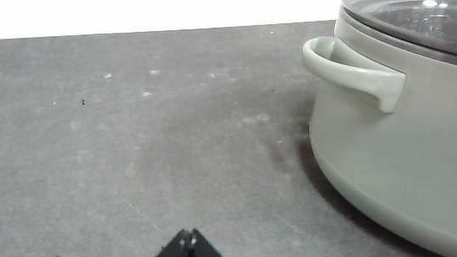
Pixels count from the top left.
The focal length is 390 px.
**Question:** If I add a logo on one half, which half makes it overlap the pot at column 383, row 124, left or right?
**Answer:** right

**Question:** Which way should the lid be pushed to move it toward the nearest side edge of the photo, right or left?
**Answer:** right

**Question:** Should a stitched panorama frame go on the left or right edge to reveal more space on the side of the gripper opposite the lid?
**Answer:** left

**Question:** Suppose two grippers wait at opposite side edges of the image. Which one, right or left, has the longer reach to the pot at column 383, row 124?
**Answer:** left

